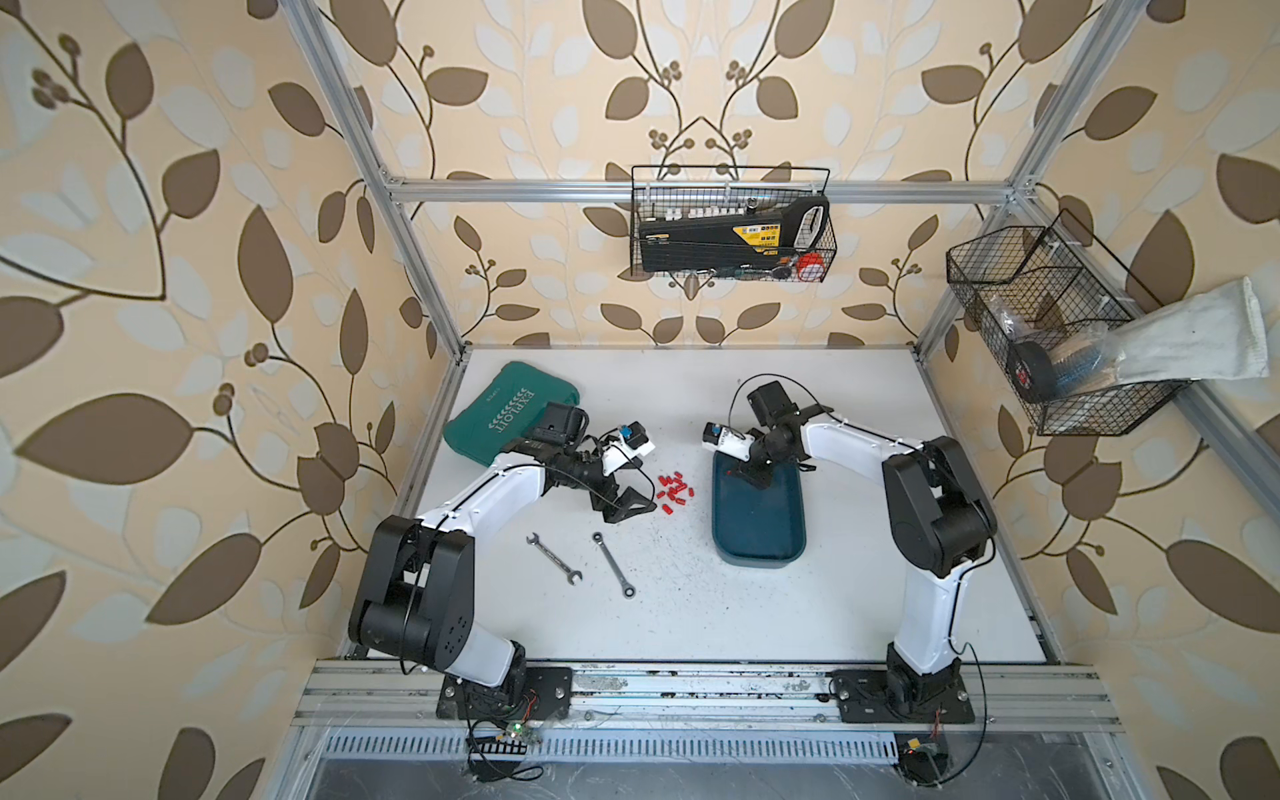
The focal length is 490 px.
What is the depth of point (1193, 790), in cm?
63.2
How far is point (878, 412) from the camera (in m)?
1.109
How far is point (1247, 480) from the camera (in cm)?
54.8
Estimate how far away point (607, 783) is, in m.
0.686
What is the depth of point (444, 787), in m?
0.685
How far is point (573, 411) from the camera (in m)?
0.745
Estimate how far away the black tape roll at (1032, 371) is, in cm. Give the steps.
Opposite edges: (1018, 343), (1046, 399)
Actual size ≈ 8.5 cm
Size in the image = √((1046 − 1018)² + (399 − 343)²) = 63 px
Depth = focal length × actual size / size in the image = 490 × 8.5 / 63 = 66.1 cm
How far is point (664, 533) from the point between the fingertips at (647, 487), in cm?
13.5
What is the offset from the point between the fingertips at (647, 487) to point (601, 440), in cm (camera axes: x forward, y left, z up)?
-8.8, 7.0, 8.8
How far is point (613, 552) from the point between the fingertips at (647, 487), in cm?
15.8
